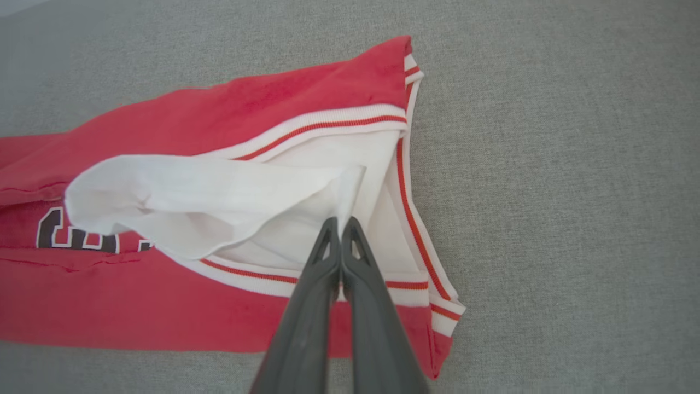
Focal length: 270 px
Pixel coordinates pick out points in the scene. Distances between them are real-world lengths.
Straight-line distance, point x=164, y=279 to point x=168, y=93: 13.4 cm.
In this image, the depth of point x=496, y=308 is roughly 14.6 cm.
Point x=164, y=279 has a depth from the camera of 17.0 cm.
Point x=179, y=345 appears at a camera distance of 16.4 cm.
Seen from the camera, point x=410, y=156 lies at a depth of 16.8 cm.
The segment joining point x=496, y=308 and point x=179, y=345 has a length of 19.0 cm.
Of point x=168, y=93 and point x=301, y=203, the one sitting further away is point x=168, y=93.
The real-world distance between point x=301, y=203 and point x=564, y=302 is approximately 15.2 cm.
